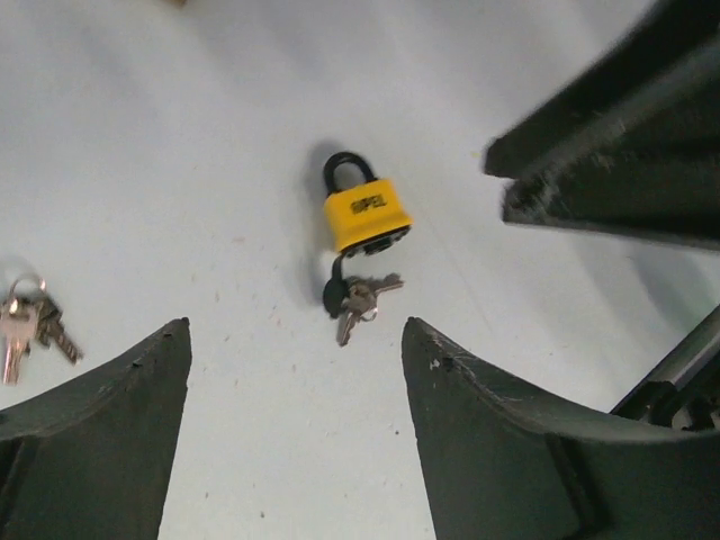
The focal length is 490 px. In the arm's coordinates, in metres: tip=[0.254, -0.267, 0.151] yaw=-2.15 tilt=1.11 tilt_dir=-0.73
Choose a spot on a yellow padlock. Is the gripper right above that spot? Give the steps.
Yellow padlock: pixel (371, 222)
Going straight down, the gripper lands at: (229, 353)
Gap right in the picture ≈ 0.078 m
Gap up in the picture ≈ 0.078 m
Picture right, in the arm's axes = (cos(yaw), sin(yaw)) = (cos(-2.15), sin(-2.15)) = (-0.547, -0.837)
Picture up, in the arm's axes = (-sin(yaw), cos(yaw)) = (0.837, -0.547)
Move = gap right × picture right + gap up × picture up = 0.078 × (-0.547, -0.837) + 0.078 × (0.837, -0.547) = (0.023, -0.108) m
Target = tip + move = (0.254, -0.267) + (0.023, -0.108) = (0.277, -0.375) m
Length of the move = √(0.023² + (-0.108)²) = 0.110 m
Lined up (within 0.02 m)? 0.110 ≥ 0.02, so no
